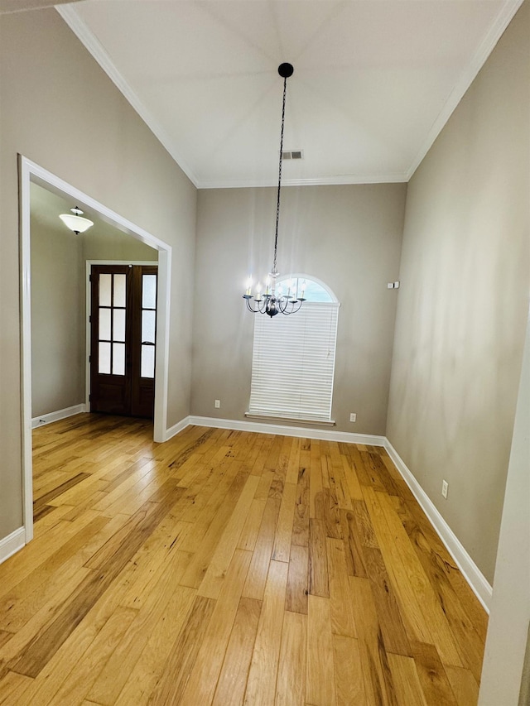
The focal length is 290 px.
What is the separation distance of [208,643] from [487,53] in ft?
12.6

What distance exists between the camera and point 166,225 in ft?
10.8

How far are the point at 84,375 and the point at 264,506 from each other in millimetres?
3799

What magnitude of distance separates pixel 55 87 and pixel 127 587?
3054 mm

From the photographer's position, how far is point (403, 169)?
11.3 feet

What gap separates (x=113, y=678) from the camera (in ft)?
3.83

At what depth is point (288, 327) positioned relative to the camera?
13.0 feet

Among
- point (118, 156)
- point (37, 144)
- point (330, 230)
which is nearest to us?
point (37, 144)

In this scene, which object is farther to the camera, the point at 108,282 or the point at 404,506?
the point at 108,282

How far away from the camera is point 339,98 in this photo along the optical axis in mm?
2469

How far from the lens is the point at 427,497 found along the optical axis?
2.42 m

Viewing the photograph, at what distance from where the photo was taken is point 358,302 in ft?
12.4

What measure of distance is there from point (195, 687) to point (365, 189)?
4.55 meters

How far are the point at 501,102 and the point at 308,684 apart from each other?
3.22m

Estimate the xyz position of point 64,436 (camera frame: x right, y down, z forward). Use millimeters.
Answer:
(-2539, 1058, 3609)

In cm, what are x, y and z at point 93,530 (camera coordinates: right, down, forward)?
(-120, 125, 200)

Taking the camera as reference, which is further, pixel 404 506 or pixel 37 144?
pixel 404 506

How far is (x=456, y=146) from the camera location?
91.0 inches

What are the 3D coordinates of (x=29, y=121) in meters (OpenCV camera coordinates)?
(-1.38, -1.36, 1.67)

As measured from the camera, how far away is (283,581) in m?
1.69

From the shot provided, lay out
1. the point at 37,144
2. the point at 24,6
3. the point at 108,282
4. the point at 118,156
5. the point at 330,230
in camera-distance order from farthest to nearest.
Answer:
the point at 108,282 > the point at 330,230 > the point at 118,156 > the point at 37,144 > the point at 24,6

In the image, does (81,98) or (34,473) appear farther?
(34,473)

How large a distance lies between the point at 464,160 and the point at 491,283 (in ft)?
3.67
